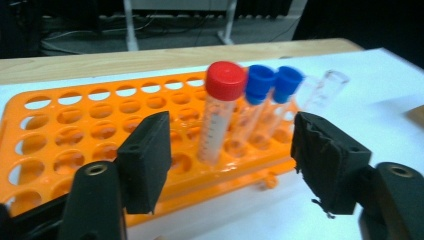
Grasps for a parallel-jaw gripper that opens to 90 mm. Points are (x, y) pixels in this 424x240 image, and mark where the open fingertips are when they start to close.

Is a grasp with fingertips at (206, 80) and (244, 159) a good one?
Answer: Yes

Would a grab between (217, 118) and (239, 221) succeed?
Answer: No

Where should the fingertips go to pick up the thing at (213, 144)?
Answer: [[198, 92], [237, 142]]

